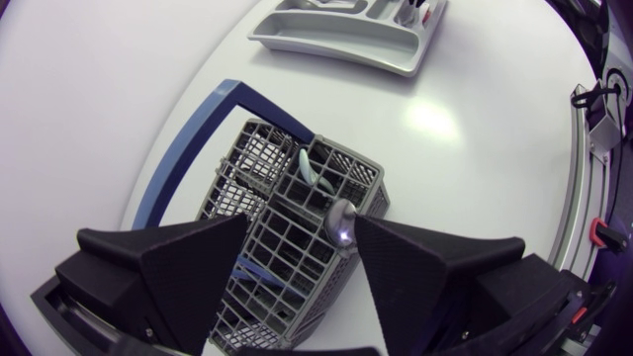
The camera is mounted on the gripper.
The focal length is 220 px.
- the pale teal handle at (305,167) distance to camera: 15.6 centimetres
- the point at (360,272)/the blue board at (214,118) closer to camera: the blue board at (214,118)
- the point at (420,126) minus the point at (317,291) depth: 12.5 centimetres
